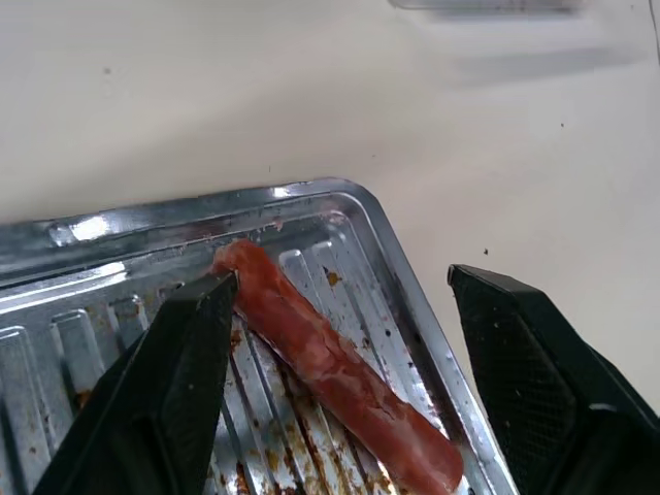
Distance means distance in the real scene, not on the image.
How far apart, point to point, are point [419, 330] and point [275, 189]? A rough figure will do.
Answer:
64 mm.
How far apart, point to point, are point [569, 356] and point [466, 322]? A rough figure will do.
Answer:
39 mm.
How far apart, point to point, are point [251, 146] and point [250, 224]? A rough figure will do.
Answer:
30 mm.
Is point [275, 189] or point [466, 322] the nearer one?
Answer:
Point [466, 322].
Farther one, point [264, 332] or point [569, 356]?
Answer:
Point [264, 332].
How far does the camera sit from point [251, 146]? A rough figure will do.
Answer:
134 mm.
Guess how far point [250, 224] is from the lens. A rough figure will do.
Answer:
120 mm.
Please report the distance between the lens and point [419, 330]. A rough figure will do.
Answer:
131 mm.
